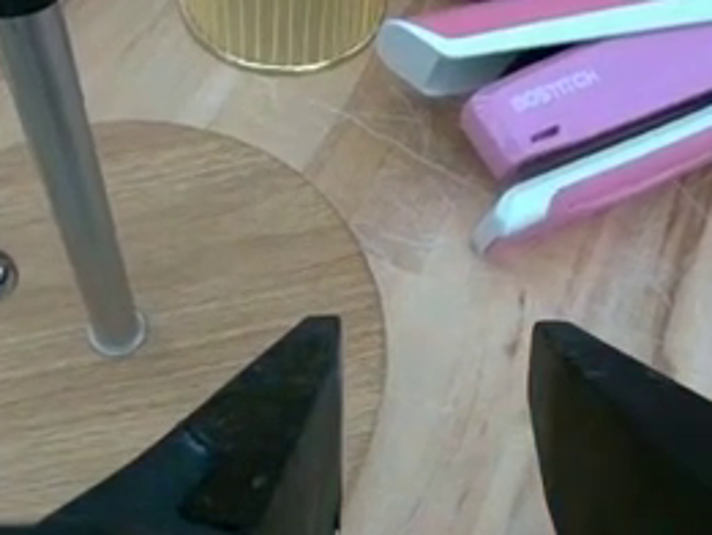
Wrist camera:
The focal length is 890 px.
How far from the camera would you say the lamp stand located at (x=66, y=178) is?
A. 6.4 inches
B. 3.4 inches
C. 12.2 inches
A. 6.4 inches

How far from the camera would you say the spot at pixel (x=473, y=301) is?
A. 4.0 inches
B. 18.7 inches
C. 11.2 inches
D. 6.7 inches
C. 11.2 inches

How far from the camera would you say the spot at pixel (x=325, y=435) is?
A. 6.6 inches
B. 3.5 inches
B. 3.5 inches

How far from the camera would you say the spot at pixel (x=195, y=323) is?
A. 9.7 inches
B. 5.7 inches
A. 9.7 inches

